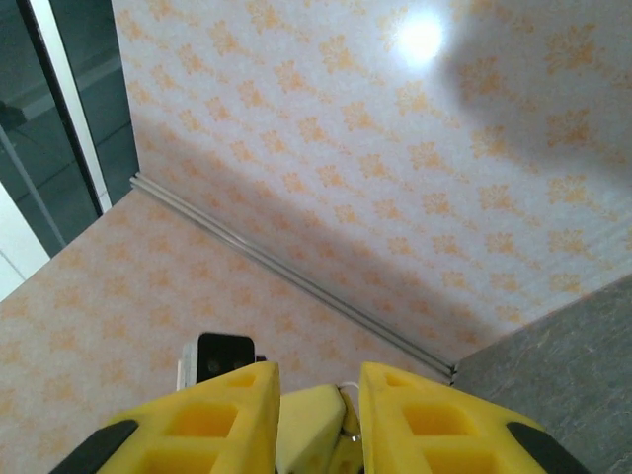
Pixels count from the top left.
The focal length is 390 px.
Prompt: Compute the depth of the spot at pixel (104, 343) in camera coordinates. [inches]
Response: Approximately 31.8 inches.

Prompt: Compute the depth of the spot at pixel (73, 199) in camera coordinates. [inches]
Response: Approximately 121.6 inches.

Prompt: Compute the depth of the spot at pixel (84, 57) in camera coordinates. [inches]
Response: Approximately 99.2 inches.

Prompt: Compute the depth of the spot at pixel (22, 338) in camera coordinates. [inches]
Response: Approximately 30.4 inches.

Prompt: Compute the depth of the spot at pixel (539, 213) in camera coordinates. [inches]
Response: Approximately 22.5 inches.

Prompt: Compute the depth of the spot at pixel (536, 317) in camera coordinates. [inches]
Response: Approximately 28.3 inches.

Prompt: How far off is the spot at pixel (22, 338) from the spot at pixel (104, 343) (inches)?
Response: It's about 6.0 inches.

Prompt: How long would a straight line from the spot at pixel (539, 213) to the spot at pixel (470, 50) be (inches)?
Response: ~10.3 inches

